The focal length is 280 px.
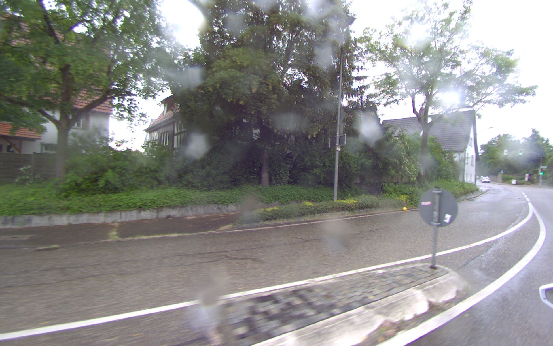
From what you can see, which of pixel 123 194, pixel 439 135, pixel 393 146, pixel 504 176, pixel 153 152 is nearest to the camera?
pixel 123 194

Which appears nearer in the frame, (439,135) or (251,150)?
(251,150)

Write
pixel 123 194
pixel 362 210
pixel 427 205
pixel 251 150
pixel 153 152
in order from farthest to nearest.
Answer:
pixel 251 150 > pixel 362 210 > pixel 153 152 > pixel 123 194 > pixel 427 205

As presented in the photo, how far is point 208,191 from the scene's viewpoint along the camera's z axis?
39.0 ft

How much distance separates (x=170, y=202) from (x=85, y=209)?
2.71 metres

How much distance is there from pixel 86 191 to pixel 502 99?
2073cm

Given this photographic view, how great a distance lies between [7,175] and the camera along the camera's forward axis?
41.4 ft

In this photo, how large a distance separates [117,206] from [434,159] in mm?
28891

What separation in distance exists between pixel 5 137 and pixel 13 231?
1258cm

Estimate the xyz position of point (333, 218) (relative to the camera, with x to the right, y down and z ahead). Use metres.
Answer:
(2.20, 1.65, 11.32)

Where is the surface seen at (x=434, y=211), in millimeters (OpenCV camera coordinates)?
(2476, 557, 4499)

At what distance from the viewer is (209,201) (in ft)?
38.5

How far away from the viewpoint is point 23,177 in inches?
475

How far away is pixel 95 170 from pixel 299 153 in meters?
9.26

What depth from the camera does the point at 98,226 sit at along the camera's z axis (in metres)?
8.94

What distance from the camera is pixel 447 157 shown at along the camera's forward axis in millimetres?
31972

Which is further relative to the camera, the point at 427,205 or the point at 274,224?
the point at 274,224

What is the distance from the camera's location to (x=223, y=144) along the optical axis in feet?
39.9

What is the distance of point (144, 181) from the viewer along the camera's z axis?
11.5 metres

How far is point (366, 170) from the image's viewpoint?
19416 mm

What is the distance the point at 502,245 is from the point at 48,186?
13492 mm

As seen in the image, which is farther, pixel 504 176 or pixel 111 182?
pixel 504 176

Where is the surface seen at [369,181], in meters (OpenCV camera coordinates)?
(6.34, 0.44, 19.70)
